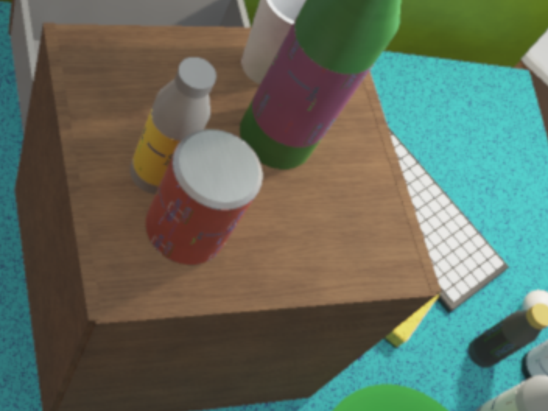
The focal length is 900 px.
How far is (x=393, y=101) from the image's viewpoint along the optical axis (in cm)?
141.6

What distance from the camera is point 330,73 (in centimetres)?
75.1

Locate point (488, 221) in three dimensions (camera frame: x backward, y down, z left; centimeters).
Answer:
(-136.1, 2.5, -31.2)

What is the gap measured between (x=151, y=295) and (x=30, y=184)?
0.305 m

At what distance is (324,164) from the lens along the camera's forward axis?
2.931ft

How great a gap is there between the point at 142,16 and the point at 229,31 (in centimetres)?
34.5

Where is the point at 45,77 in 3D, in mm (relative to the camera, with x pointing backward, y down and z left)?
(-863, -125, 221)

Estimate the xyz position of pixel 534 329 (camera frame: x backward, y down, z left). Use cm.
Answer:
(-113.8, 15.3, -31.9)

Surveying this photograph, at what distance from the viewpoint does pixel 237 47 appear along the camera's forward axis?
0.930 meters

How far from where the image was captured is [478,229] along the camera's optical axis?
1.348 metres

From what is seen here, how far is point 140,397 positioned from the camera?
0.958 meters

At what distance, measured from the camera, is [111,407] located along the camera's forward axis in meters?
0.966

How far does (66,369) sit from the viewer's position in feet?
2.751

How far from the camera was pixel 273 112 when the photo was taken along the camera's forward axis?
814mm
